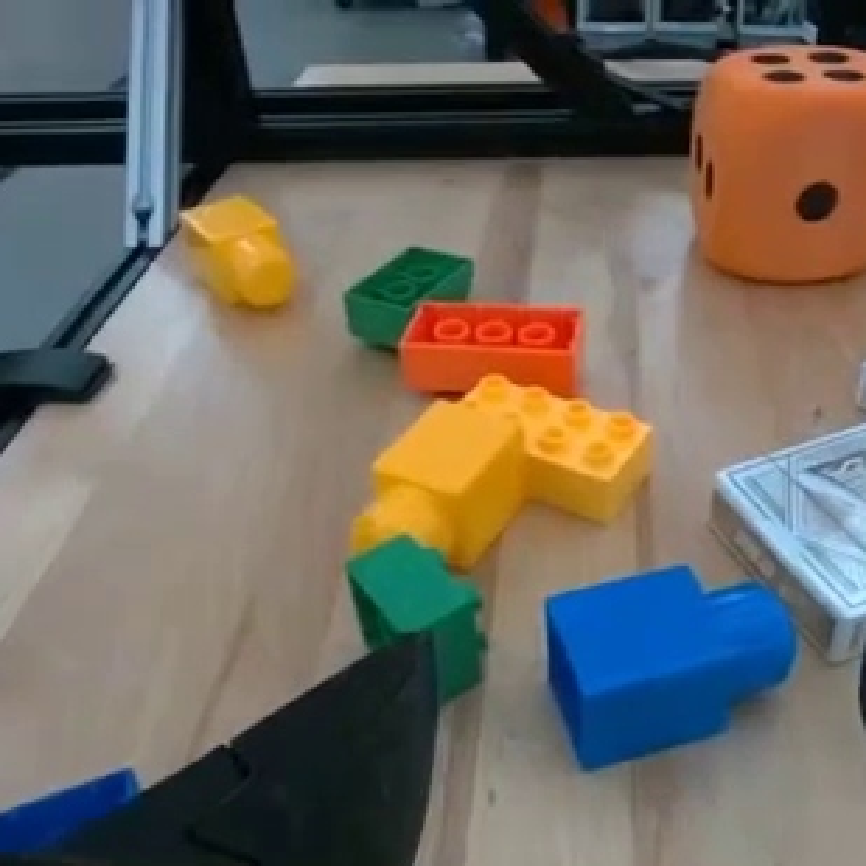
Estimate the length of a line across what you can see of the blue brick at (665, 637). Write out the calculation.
Real size ≈ 4.2 cm
Opposite edges: (648, 572), (694, 740)
Size in the image = √((694 - 648)² + (740 - 572)²) = 174 px
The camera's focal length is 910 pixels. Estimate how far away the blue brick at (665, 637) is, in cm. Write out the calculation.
Depth = focal length × real size / size in the image = 910 × 4.2 / 174 = 22.0 cm
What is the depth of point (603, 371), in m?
0.35
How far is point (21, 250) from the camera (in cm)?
222.6
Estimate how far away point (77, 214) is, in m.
2.40
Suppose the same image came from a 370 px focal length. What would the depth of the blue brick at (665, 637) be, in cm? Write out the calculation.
Depth = focal length × real size / size in the image = 370 × 4.2 / 174 = 8.9 cm
